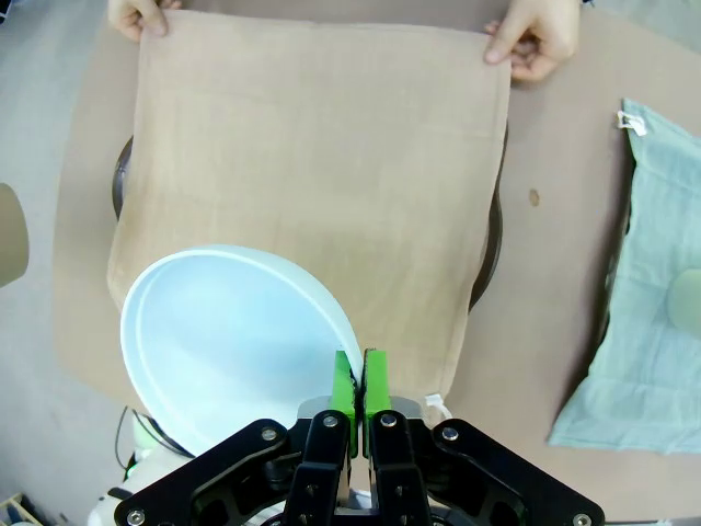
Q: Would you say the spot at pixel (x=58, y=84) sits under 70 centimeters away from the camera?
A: no
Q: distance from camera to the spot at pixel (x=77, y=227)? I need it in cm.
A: 45.8 centimeters
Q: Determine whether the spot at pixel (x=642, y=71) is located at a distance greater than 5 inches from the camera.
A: yes
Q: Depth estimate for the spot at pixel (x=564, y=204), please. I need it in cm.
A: 35.0 centimeters
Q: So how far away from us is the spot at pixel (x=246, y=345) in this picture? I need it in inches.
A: 6.7 inches
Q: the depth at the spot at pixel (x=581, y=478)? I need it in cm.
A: 37.0 centimeters
